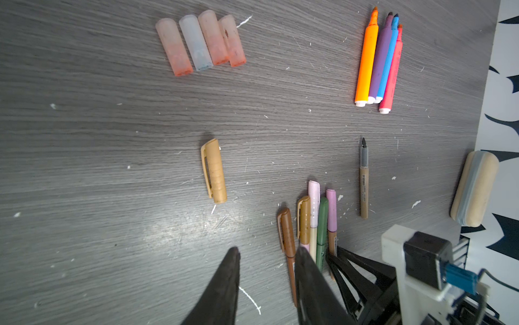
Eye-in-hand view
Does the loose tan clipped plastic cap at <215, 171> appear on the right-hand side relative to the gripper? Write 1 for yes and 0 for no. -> 0
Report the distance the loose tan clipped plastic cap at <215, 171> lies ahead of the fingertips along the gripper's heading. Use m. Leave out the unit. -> 0.084
